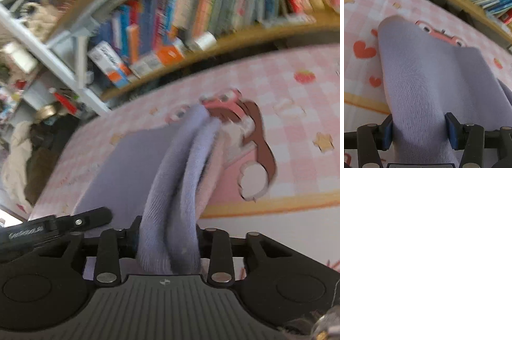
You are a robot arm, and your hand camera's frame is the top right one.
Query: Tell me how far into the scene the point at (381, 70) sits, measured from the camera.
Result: 21.6 cm
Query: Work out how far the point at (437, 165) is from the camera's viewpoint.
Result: 6.3 cm
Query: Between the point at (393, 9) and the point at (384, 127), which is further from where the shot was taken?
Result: the point at (393, 9)
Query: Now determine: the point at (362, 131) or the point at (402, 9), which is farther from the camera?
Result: the point at (402, 9)
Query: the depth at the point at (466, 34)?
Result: 42.2 cm
